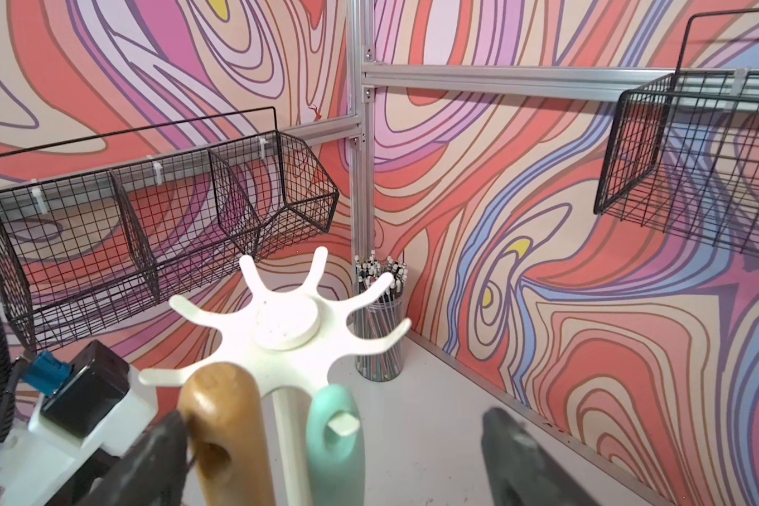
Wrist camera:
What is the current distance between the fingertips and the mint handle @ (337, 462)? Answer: About 3.0 cm.
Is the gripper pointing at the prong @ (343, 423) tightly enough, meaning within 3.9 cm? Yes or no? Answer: yes
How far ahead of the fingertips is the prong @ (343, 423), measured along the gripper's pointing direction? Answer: Something like 1.4 cm.
